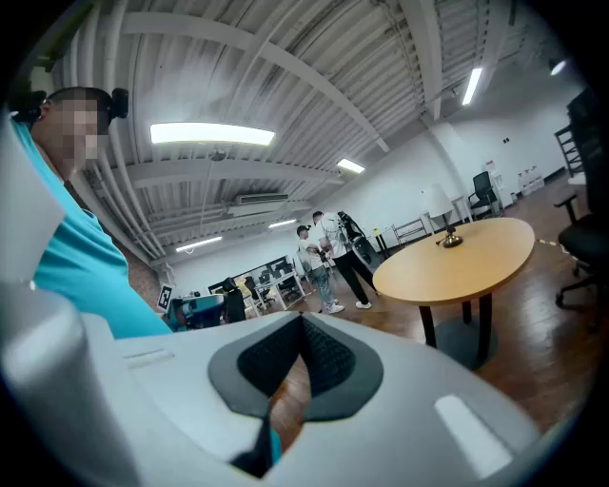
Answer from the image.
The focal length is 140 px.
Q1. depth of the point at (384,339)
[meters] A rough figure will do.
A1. Close to 0.06 meters.

